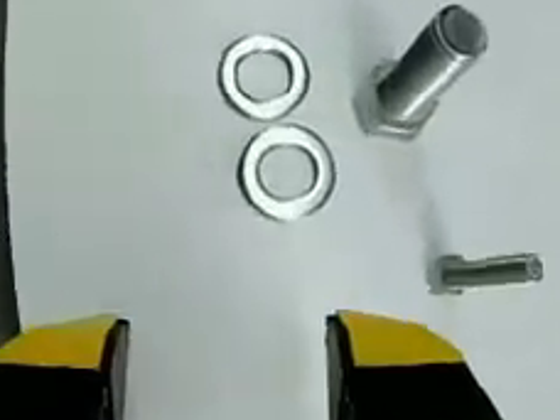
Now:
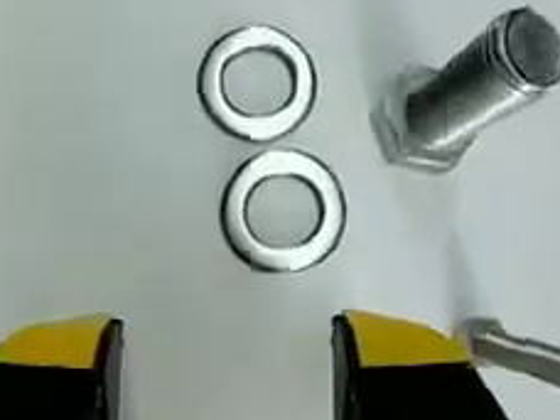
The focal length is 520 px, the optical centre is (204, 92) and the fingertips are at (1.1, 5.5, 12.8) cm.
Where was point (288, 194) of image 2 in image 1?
[290, 159]
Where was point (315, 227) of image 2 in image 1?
[312, 183]
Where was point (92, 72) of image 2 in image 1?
[132, 69]
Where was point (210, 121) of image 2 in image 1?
[226, 104]
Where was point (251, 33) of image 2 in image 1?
[257, 39]
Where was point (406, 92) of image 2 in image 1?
[379, 79]
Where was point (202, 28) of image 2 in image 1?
[216, 34]
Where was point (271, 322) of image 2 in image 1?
[278, 271]
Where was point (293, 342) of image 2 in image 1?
[295, 290]
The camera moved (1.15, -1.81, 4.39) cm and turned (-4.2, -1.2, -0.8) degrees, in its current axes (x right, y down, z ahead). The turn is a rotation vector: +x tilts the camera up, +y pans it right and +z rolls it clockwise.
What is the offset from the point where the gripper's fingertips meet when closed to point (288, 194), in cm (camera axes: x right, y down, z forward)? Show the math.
Match in image 1: (290, 159)
Lens distortion: small
Corrected for the turn = (290, 159) rotated by (4.2, 1.2, 0.8) degrees = (300, 122)
Shift in y = 122 - 194 = -72 px
Pixels from centre = 122 - 92 = 30 px
Depth = (focal length * move down - pixels from centre * move ahead) / shift = (520 * (-1.81) - 30 * 4.39) / (-72) = (-941.2 - 131.7) / (-72) = -1072.9 / (-72) = 14.9 cm
Right of the camera = (x - centre x) * depth / focal length = (288 - 204) * 14.9 / 520 = 2.4 cm
Down from the camera = (y - centre y) * depth / focal length = (194 - 92) * 14.9 / 520 = 2.9 cm
From the fingertips = (right, down, depth) - fingertips = (2.4, 2.9, 14.9) - (1.1, 5.5, 12.8) = (1.3, -2.6, 2.1) cm
Would closing now pinch that exact spot? no
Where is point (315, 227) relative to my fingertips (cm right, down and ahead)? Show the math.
Match in image 1: (312, 183)
Lens distortion: small
Corrected for the turn = (312, 183) rotated by (4.2, 1.2, 0.8) degrees = (321, 146)
Shift in y = 146 - 227 = -81 px
Pixels from centre = 146 - 92 = 54 px
Depth = (focal length * move down - pixels from centre * move ahead) / shift = (520 * (-1.81) - 54 * 4.39) / (-81) = (-941.2 - 237.06) / (-81) = -1178.26 / (-81) = 14.5 cm
Right of the camera: about 3.3 cm
Down from the camera: about 3.9 cm
From the fingertips = (right, down, depth) - fingertips = (3.3, 3.9, 14.5) - (1.1, 5.5, 12.8) = (2.2, -1.6, 1.7) cm
Would closing now pinch that exact spot? no
